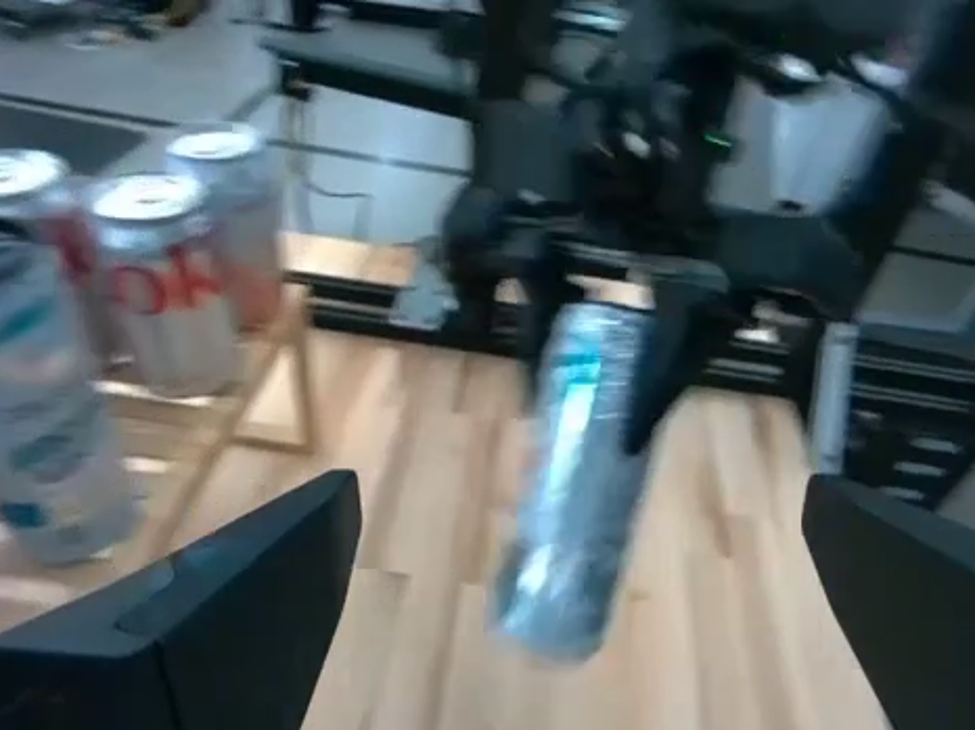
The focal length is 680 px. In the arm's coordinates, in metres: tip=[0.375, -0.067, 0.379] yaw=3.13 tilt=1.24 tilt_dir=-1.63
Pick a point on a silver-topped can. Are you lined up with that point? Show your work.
Silver-topped can: pixel (555, 586)
Where the gripper would land, going straight down: below the picture
Error right in the picture: about 0.026 m
Error up in the picture: about 0.099 m
Picture right, in the arm's axes = (cos(yaw), sin(yaw)) = (cos(3.13), sin(3.13)) = (-1.000, 0.012)
Picture up, in the arm's axes = (-sin(yaw), cos(yaw)) = (-0.012, -1.000)
Move = error right * picture right + error up * picture up = 0.026 * (-1.000, 0.012) + 0.099 * (-0.012, -1.000) = (-0.027, -0.099) m
Goal = tip + move = (0.375, -0.067) + (-0.027, -0.099) = (0.348, -0.166) m
Length of the move = sqrt((-0.027)^2 + (-0.099)^2) = 0.103 m
Lined up (within 0.02 m)? 0.103 >= 0.02, so no
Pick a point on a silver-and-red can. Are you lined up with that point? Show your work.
Silver-and-red can: pixel (216, 153)
Where the gripper would land, going straight down: below the picture
Error right in the picture: about -0.180 m
Error up in the picture: about 0.311 m
Picture right, in the arm's axes = (cos(yaw), sin(yaw)) = (cos(3.13), sin(3.13)) = (-1.000, 0.012)
Picture up, in the arm's axes = (-sin(yaw), cos(yaw)) = (-0.012, -1.000)
Move = error right * picture right + error up * picture up = -0.180 * (-1.000, 0.012) + 0.311 * (-0.012, -1.000) = (0.176, -0.313) m
Goal = tip + move = (0.375, -0.067) + (0.176, -0.313) = (0.551, -0.380) m
Length of the move = sqrt(0.176^2 + (-0.313)^2) = 0.359 m
Lined up (within 0.02 m)? 0.359 >= 0.02, so no
